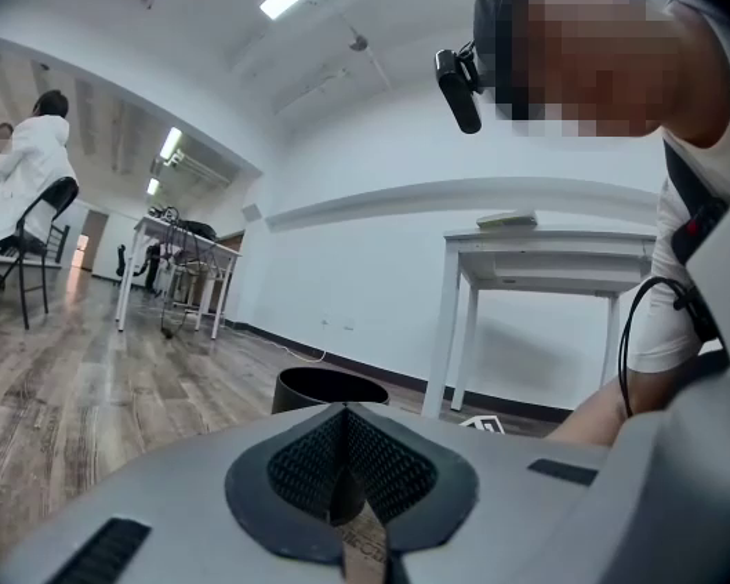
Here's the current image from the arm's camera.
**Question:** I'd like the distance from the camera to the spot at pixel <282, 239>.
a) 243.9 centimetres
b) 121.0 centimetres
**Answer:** a

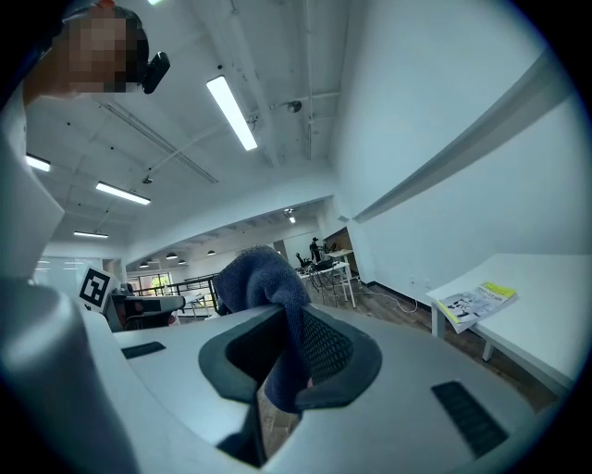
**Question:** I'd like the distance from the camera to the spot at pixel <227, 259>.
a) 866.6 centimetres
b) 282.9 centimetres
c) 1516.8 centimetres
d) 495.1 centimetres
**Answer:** d

